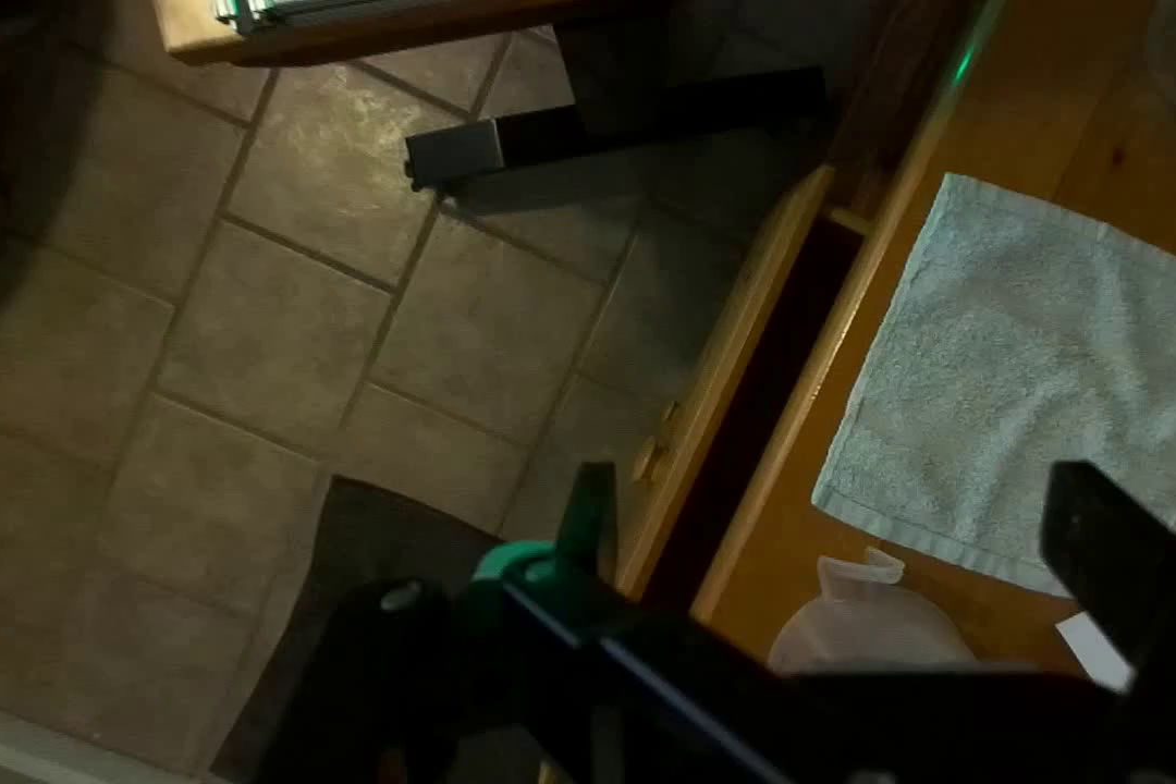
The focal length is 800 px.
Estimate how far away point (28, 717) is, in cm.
146.9
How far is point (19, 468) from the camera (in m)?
1.400
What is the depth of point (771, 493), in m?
0.490
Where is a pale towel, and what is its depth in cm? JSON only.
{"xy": [1066, 350], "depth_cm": 47.4}
